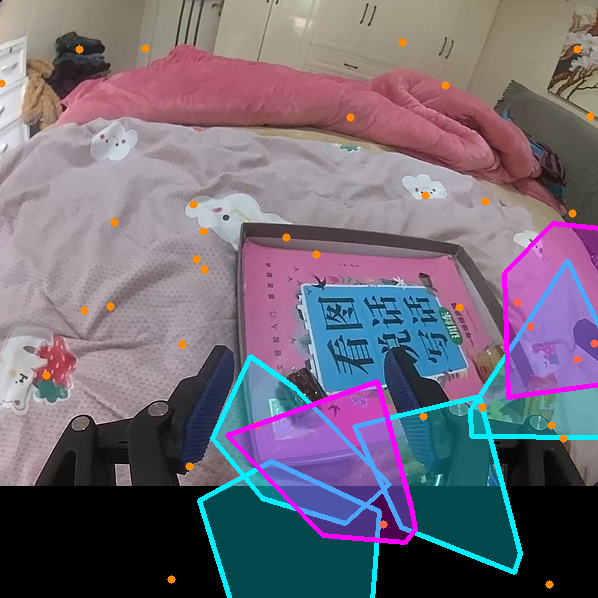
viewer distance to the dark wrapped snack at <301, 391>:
18 centimetres
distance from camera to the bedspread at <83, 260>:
23 centimetres
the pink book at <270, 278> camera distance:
28 centimetres
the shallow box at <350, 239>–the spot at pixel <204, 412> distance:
28 centimetres
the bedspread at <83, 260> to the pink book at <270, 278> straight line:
20 centimetres
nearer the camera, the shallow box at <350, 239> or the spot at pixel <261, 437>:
The spot at pixel <261, 437>
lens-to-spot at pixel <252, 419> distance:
17 centimetres
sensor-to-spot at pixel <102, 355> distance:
18 centimetres
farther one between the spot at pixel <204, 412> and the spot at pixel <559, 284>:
The spot at pixel <559, 284>
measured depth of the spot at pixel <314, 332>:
25 centimetres
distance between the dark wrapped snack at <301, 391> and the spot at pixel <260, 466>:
6 centimetres
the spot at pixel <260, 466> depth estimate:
13 centimetres
